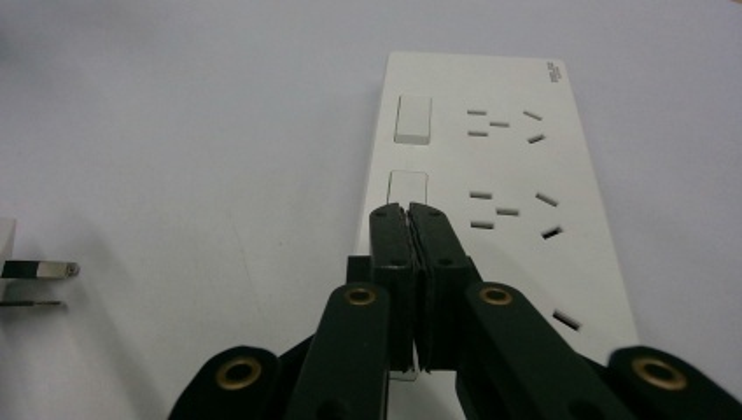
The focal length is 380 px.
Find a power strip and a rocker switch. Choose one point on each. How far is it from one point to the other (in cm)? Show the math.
Power strip: pixel (508, 191), depth ≈ 13.7 cm
Rocker switch: pixel (406, 188), depth ≈ 14.0 cm
Gap across the image ≈ 3.6 cm
Depth gap = 14.0 - 13.7 = 0.3 cm
Total distance = sqrt(gap across the image^2 + depth gap^2) = sqrt(3.6^2 + 0.3^2) = 3.6 cm
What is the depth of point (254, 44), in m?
0.237
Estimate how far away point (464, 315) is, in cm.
7.1
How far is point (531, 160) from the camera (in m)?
0.145
